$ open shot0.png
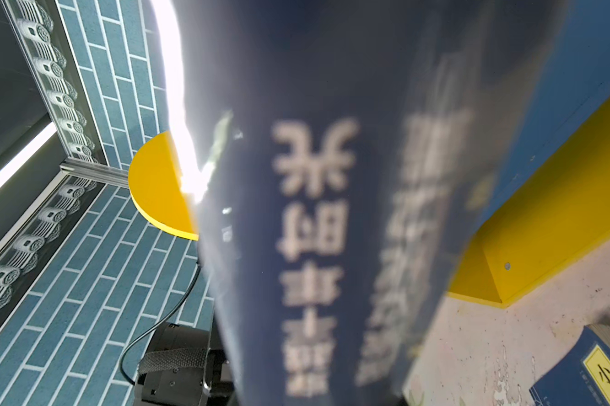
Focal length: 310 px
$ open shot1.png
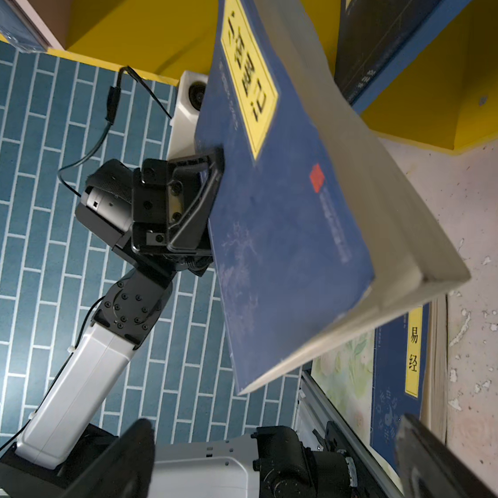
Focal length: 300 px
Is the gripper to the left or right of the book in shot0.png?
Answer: Left.
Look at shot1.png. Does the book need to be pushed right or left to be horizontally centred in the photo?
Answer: Left.
